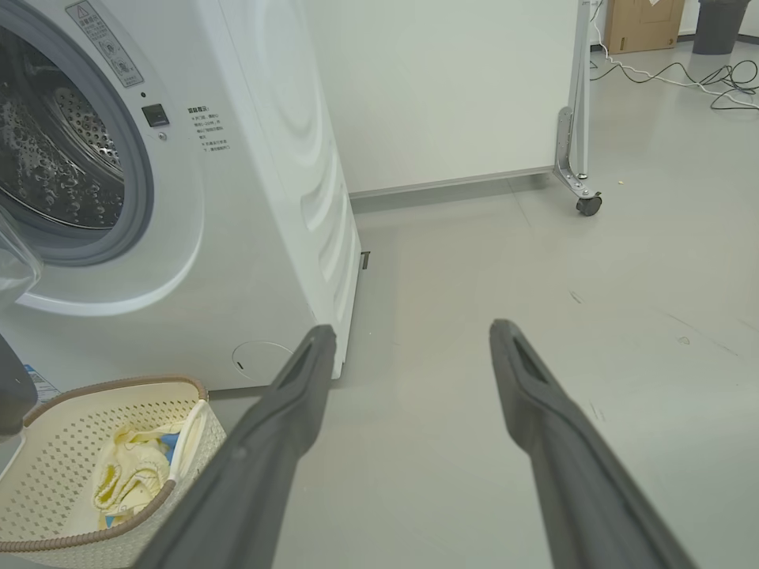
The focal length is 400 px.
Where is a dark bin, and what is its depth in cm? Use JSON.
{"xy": [719, 28], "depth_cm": 214.6}
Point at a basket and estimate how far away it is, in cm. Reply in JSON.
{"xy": [33, 518], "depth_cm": 50.1}
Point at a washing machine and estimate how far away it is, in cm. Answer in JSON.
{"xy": [121, 115], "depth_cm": 40.4}
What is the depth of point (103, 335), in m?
0.58
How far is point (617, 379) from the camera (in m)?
0.62
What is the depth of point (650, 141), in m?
1.32
